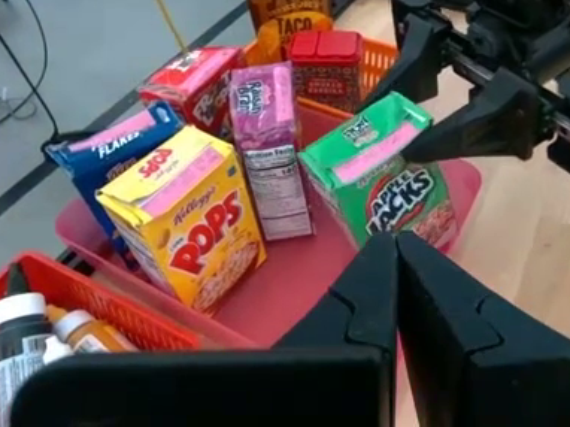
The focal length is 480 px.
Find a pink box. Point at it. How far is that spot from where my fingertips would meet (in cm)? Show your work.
Where the fingertips would meet: at (390, 247), depth ≈ 11.0 cm
Pink box: at (264, 145), depth ≈ 30.1 cm
Ahead = object depth - fingertip depth = 30.1 - 11.0 = 19.1 cm
Right of the fingertips ≈ -6.0 cm
Down from the fingertips ≈ -3.0 cm
Total distance = √(ahead² + right² + down²) = √(19.1² + (-6.0)² + (-3.0)²) = 20.2 cm
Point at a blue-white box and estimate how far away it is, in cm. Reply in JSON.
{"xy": [118, 147], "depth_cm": 28.9}
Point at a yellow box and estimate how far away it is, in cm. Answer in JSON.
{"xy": [199, 218], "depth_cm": 29.2}
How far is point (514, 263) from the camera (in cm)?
36.9
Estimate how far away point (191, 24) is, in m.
2.19
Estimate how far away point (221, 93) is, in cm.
35.6
